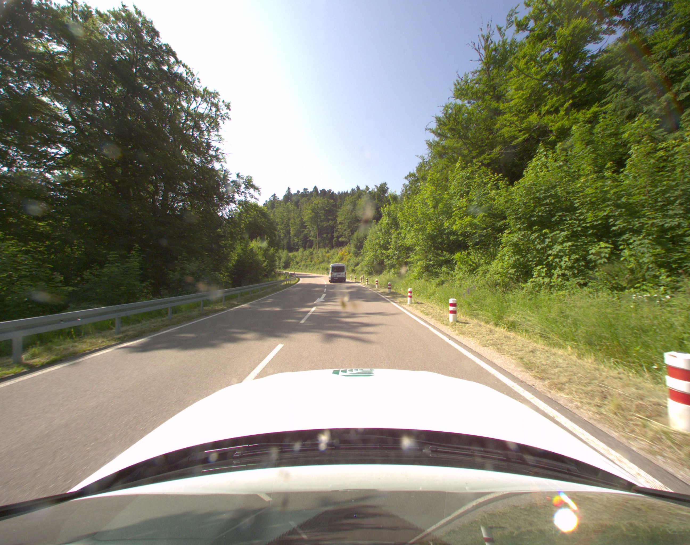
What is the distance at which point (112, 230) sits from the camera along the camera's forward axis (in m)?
19.9

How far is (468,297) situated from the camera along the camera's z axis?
10351mm

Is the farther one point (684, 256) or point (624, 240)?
point (624, 240)

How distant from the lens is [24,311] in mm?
6908

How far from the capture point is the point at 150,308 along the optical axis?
7715mm

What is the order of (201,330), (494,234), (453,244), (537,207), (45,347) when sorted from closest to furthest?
1. (45,347)
2. (201,330)
3. (537,207)
4. (494,234)
5. (453,244)

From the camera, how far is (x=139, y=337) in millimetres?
6564

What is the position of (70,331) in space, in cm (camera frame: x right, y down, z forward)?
(-751, 161, 695)

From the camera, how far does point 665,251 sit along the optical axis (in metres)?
6.10

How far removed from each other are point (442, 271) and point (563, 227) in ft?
24.4

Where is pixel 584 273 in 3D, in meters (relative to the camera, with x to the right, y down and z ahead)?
(7.01, 0.08, 7.69)

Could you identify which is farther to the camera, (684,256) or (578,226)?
(578,226)

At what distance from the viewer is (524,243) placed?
9500mm

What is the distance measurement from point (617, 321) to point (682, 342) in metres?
0.99

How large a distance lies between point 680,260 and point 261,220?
7049 cm

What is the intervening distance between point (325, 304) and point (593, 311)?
9345 millimetres

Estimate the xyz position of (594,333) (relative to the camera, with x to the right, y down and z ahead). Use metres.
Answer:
(4.72, 1.19, 4.97)

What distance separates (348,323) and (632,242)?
24.2ft

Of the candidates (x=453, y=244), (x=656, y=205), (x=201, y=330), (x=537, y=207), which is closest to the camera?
(x=201, y=330)

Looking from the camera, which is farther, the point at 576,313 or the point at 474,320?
the point at 474,320

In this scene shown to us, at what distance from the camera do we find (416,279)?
66.0ft

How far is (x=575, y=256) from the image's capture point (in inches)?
307

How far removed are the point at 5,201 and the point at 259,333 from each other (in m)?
17.6
